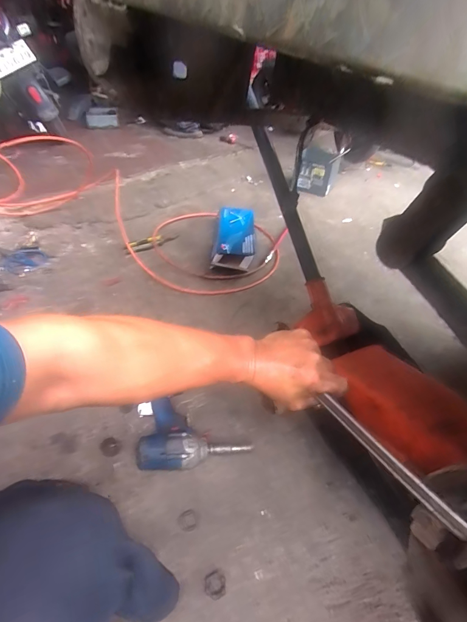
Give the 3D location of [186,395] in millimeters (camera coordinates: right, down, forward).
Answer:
(-99, 181, 739)

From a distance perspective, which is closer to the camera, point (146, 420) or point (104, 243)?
point (146, 420)

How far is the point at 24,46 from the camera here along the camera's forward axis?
1461mm

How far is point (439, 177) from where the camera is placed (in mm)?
288

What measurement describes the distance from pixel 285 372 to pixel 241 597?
0.376 m

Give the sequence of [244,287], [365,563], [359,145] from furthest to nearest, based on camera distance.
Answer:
[359,145] → [244,287] → [365,563]

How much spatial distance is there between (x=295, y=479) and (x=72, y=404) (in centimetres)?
48.9

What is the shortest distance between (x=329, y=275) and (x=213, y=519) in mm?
808

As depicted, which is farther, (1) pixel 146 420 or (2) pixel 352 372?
(1) pixel 146 420

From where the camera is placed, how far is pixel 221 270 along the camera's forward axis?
1.075 meters

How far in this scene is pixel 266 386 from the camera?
14.89 inches

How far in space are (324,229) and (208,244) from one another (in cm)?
48.4

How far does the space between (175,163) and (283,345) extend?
1.574m

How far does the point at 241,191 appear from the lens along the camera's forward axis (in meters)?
1.594

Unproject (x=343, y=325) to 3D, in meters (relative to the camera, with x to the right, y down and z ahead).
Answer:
(0.220, 0.029, 0.693)

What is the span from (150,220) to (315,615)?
49.97 inches

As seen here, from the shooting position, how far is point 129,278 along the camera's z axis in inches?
40.75

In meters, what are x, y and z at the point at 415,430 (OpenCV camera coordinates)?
(0.278, 0.184, 0.530)

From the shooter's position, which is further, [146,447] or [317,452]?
[317,452]

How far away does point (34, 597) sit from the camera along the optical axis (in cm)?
16.8

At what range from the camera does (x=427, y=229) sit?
31.2 cm

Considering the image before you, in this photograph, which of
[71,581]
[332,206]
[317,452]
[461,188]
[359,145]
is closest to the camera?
[71,581]

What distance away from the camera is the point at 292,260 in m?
1.192
